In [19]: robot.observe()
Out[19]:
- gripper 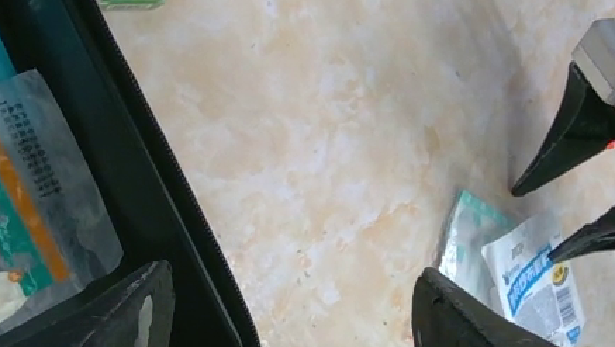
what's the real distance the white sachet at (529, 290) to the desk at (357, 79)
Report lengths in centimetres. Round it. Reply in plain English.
That's roughly 20 cm.
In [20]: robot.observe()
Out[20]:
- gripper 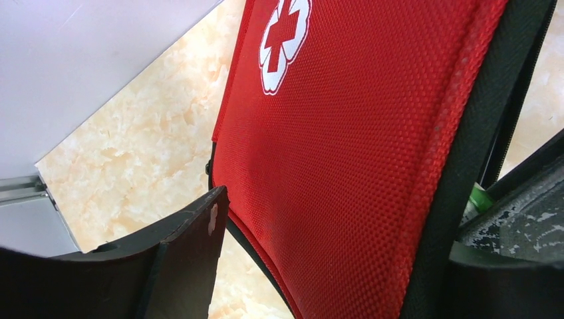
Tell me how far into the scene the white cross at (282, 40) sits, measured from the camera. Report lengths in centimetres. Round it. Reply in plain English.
16 cm or so.
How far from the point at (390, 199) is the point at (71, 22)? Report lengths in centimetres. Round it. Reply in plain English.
I'd say 33 cm.
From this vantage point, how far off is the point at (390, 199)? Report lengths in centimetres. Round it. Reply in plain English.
It's roughly 8 cm from the lens.
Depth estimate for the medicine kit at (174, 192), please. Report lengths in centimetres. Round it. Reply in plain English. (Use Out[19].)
About 23 cm from the camera.
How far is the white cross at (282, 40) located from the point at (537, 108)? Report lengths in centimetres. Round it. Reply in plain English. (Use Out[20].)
Best guess: 27 cm.
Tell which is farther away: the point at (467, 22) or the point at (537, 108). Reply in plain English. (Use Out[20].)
The point at (537, 108), I'd say.
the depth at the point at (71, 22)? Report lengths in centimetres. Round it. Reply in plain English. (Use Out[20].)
Estimated at 27 cm.
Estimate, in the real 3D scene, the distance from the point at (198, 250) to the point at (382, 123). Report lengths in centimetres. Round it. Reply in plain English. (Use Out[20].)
Somewhere around 8 cm.
